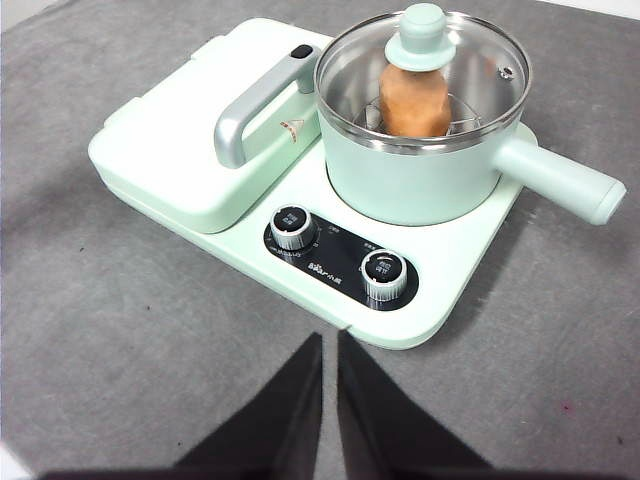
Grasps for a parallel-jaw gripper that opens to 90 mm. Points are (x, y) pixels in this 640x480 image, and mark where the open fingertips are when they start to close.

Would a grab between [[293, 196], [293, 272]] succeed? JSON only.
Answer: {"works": false, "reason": "blocked"}

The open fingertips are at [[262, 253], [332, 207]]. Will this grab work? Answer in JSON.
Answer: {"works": false, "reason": "blocked"}

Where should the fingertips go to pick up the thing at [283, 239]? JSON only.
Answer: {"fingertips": [[277, 202], [311, 264]]}

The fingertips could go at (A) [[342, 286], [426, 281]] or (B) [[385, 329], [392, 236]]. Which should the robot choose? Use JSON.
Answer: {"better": "A", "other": "blocked"}

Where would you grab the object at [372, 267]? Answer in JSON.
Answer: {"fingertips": [[347, 277], [420, 280]]}

